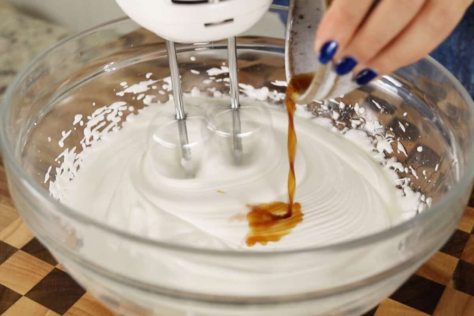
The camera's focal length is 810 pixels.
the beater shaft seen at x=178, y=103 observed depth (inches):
20.7
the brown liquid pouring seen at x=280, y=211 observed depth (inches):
19.3
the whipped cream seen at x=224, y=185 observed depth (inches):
20.0
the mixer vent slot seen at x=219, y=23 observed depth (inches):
16.3
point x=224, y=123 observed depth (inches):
21.3
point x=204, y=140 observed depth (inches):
20.7
